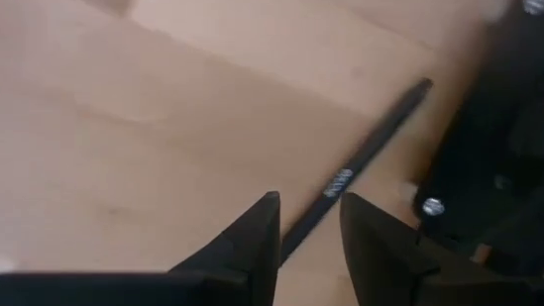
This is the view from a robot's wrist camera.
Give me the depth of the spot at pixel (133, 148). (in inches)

6.7 inches.

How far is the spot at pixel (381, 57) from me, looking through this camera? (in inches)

6.4 inches.

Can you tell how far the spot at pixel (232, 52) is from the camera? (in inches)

6.3 inches.

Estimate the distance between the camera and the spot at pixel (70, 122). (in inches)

6.5 inches.

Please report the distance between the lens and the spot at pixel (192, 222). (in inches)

7.1 inches.

